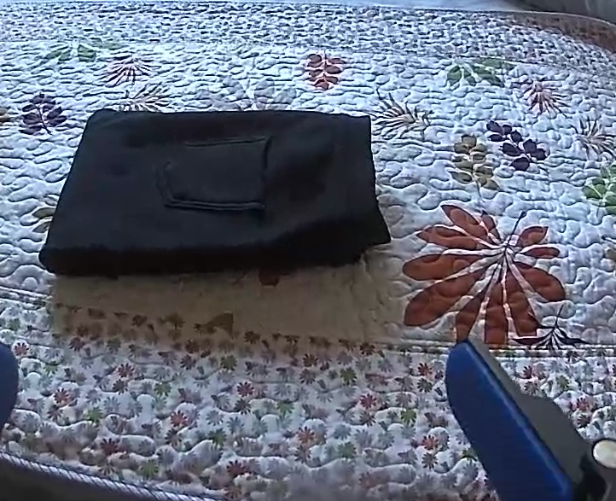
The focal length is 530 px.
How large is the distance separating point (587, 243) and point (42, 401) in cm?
54.4

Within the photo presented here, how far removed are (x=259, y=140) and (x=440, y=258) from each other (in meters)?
0.214

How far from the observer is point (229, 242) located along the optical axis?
1.478 ft

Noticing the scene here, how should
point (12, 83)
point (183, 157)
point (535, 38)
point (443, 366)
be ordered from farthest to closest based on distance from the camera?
1. point (535, 38)
2. point (12, 83)
3. point (183, 157)
4. point (443, 366)

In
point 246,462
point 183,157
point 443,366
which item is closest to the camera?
point 246,462

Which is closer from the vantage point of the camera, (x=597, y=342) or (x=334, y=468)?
(x=334, y=468)

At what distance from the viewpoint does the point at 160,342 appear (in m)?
0.429

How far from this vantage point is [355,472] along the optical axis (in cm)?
37.3

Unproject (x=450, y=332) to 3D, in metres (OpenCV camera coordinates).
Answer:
(0.130, 0.075, 0.457)

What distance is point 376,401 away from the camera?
411 mm

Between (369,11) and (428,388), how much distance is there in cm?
65.4

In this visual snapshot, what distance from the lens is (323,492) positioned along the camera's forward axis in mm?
363

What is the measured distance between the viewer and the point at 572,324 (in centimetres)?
45.7

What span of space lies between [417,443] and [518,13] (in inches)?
30.93

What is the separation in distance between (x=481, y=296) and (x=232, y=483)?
0.903 ft

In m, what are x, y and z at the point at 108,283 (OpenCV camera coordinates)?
(-0.182, 0.033, 0.457)

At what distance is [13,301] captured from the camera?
431 mm

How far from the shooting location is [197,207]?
47.1cm

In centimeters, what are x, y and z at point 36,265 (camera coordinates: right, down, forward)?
(-26.0, 1.8, 45.6)

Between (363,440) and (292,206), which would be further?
(292,206)

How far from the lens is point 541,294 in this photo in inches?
18.65

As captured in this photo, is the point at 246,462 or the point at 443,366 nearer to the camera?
the point at 246,462

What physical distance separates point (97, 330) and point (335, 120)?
1.011ft
